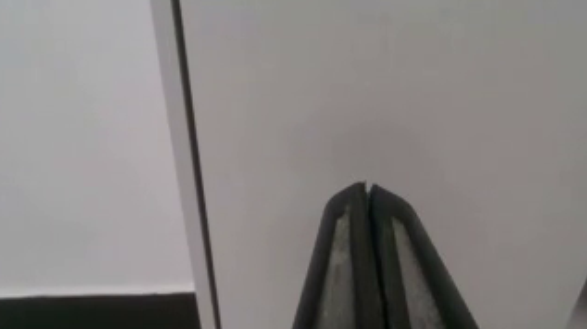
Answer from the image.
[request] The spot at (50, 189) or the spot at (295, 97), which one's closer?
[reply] The spot at (295, 97) and the spot at (50, 189) differ in depth, and the closer of them is the spot at (295, 97).
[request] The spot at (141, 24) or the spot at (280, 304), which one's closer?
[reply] The spot at (280, 304) and the spot at (141, 24) differ in depth, and the closer of them is the spot at (280, 304).
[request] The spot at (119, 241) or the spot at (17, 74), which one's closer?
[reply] The spot at (17, 74) and the spot at (119, 241) differ in depth, and the closer of them is the spot at (17, 74).
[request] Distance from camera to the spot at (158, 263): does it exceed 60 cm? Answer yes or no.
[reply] yes
